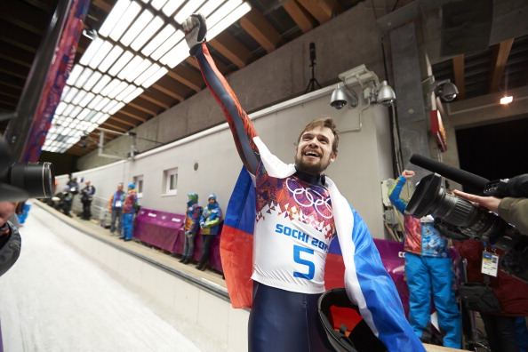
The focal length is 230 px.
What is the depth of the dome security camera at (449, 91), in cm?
344.1
